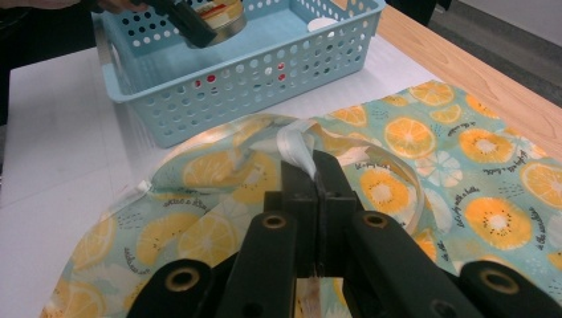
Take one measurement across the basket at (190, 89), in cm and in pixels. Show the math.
Physical span ≈ 28.0 cm
Edge pixels: (106, 83), (364, 59)
Span in the image = √((364 − 106)² + (83 − 59)²) = 259 px
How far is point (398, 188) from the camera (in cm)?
26.2
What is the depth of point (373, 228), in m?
0.07
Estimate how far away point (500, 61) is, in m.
1.32
